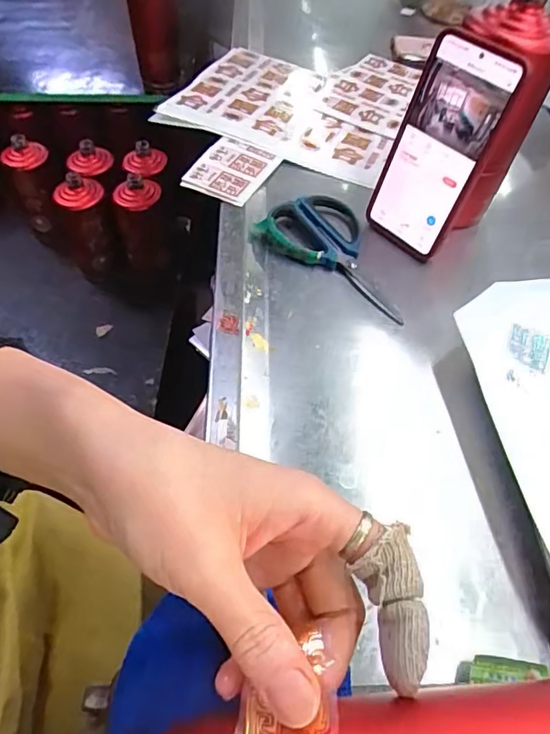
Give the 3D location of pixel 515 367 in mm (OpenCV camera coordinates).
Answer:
(179, 1, 391)

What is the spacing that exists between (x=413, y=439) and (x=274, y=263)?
8.07 inches

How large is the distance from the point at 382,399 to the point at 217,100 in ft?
1.444

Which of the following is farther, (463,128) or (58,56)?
(58,56)

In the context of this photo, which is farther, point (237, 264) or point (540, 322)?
point (237, 264)

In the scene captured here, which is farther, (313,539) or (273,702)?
(313,539)

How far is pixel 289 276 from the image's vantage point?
469 mm

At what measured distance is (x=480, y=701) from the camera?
0.180 m

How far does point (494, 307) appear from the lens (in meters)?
0.411

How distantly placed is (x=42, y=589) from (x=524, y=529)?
13.04 inches

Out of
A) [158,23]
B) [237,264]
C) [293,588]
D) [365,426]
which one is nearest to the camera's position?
[293,588]

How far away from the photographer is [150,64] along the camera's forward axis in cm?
98.2

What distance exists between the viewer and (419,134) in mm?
453

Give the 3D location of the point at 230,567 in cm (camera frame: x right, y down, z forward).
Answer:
(-1.6, 7.1, 18.5)

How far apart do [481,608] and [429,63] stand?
41.1 cm

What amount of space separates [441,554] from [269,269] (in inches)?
10.71

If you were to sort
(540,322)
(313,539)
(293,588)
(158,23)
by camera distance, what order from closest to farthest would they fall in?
(313,539) < (293,588) < (540,322) < (158,23)

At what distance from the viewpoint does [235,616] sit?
179 mm

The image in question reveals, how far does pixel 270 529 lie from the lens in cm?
19.9

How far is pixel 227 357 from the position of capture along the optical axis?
1.316 feet

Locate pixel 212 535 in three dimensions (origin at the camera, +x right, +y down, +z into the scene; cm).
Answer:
(-2.2, 5.9, 18.4)

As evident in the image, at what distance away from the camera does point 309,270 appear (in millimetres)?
474
